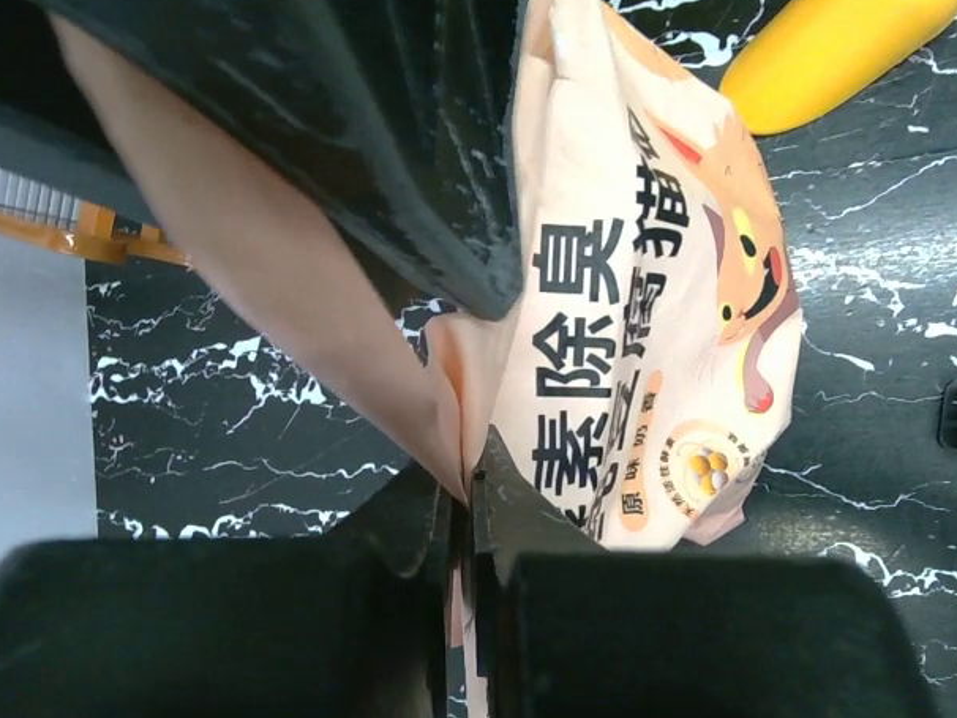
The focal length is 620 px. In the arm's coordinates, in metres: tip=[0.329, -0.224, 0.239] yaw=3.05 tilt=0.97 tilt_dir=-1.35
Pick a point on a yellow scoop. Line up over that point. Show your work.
Yellow scoop: pixel (847, 27)
Going straight down, the gripper lands at: (627, 410)
Offset right in the picture ~ 0.109 m
Offset up in the picture ~ 0.184 m
Picture right, in the arm's axes = (cos(yaw), sin(yaw)) = (cos(3.05), sin(3.05)) = (-0.996, 0.091)
Picture up, in the arm's axes = (-sin(yaw), cos(yaw)) = (-0.091, -0.996)
Move = offset right * picture right + offset up * picture up = 0.109 * (-0.996, 0.091) + 0.184 * (-0.091, -0.996) = (-0.125, -0.173) m
Target = tip + move = (0.329, -0.224) + (-0.125, -0.173) = (0.204, -0.397) m
Distance to move = sqrt((-0.125)**2 + (-0.173)**2) = 0.213 m
Lined up before moving (within 0.02 m)? 0.213 >= 0.02, so no
